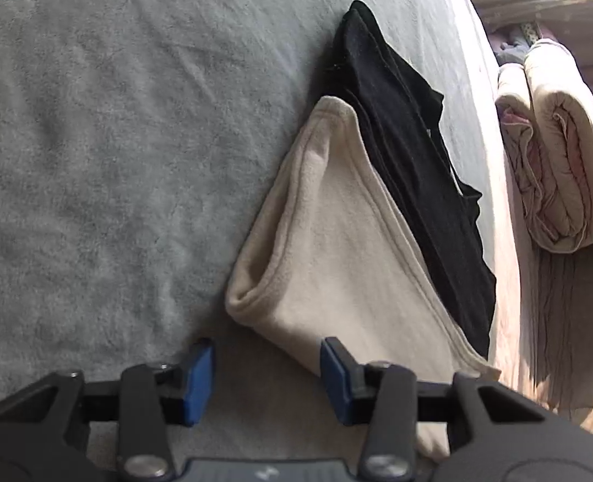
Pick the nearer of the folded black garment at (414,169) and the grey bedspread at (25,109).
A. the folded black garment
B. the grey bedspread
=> B.
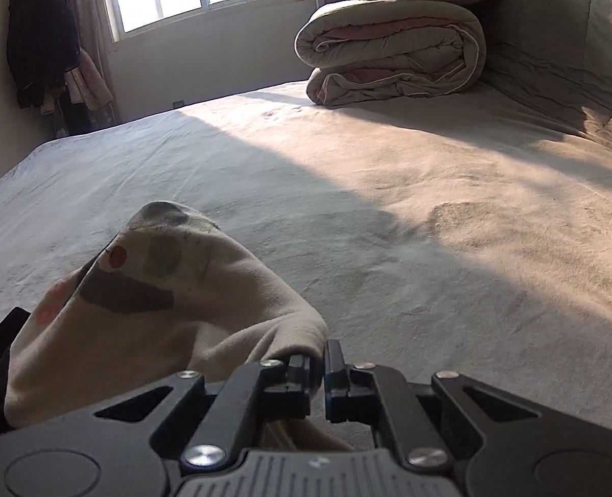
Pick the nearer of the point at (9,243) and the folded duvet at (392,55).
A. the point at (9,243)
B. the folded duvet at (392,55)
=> A.
